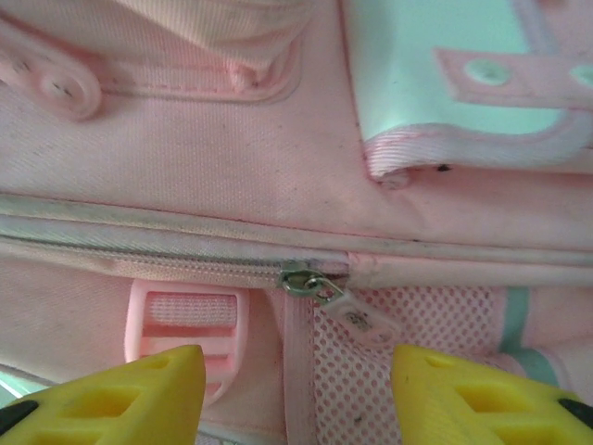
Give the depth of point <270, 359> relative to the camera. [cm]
I'd estimate 11.1 centimetres.
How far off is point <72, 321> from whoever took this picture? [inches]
About 4.1 inches from the camera.
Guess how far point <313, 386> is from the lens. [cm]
10.9 centimetres, roughly.
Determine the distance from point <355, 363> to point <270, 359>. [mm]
Around 26 millimetres.
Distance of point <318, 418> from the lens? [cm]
The depth is 10.8 centimetres.
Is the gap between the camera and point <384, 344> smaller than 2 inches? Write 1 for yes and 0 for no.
0
